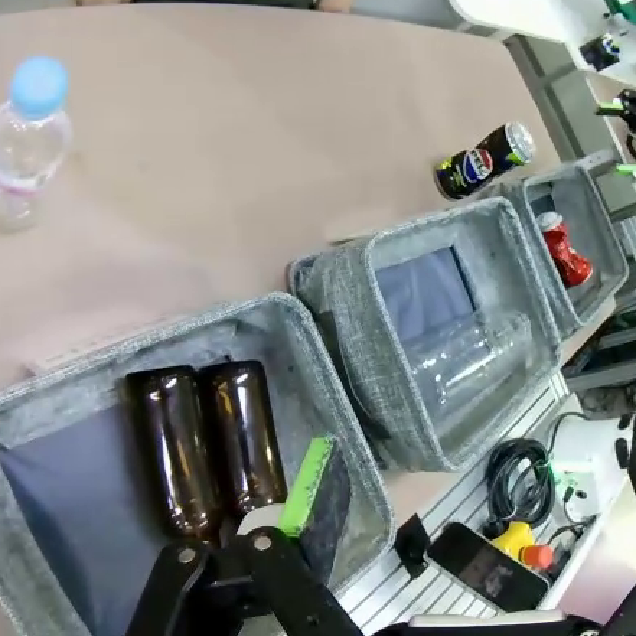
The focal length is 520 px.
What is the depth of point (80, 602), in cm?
27.9
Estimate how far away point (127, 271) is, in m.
0.380
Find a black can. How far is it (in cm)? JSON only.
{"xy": [506, 147], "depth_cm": 61.2}
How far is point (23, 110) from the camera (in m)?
0.201
